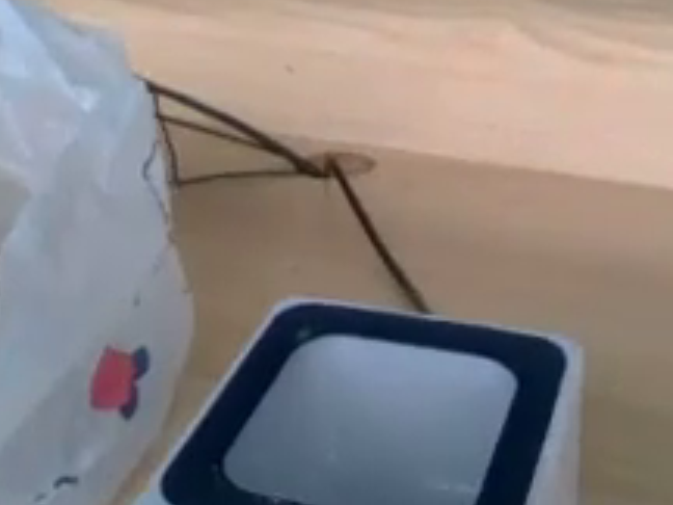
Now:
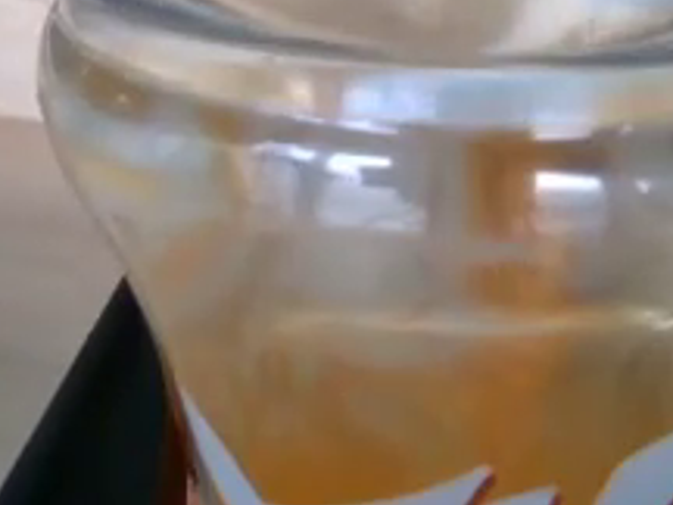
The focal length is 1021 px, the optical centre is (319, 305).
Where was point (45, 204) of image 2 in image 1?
[599, 253]
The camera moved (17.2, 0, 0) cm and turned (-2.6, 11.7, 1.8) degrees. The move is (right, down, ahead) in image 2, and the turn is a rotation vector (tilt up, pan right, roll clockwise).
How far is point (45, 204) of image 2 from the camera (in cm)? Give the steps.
Same point in image 1: (599, 253)
Lens distortion: small
Corrected for the turn = (599, 253) rotated by (2.6, -11.7, -1.8) degrees = (382, 203)
Disparity in x = 382 - 45 = 337 px
Pixels from centre = 382 - 319 = 63 px
Depth = (focal length * move right - pixels from centre * move ahead) / disparity = (1021 * 17.2 - 63 * 0) / 337 = (17561.2 - 0) / 337 = 17561.2 / 337 = 52.1 cm
